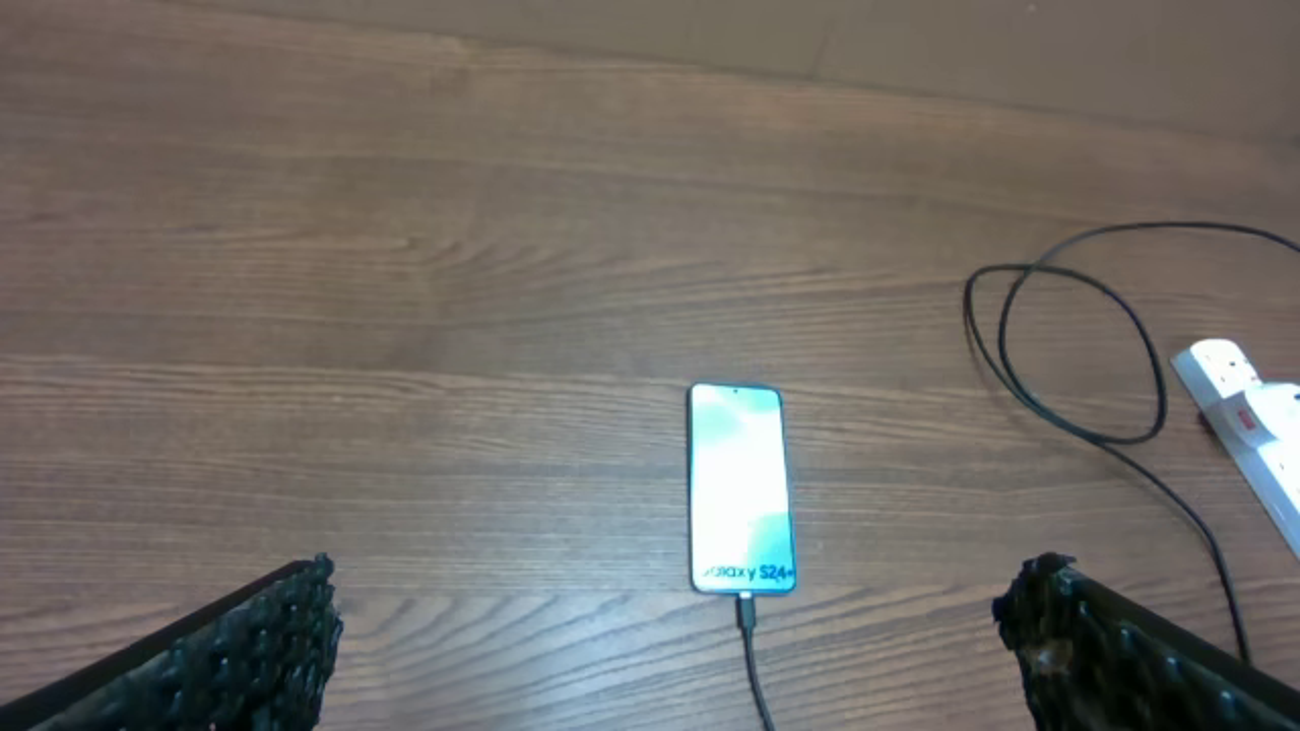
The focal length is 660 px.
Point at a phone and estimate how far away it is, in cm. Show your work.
Position in the image: (742, 524)
Edges: (737, 385), (744, 592)
Size in the image = sqrt((744 - 737)^2 + (592 - 385)^2) = 207 px
Physical size ≈ 15.8 cm
Distance from the camera = focal length * physical size / size in the image = 660 * 15.8 / 207 = 50.4 cm
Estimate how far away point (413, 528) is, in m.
0.44
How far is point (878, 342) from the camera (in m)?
0.58
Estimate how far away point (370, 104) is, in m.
0.60
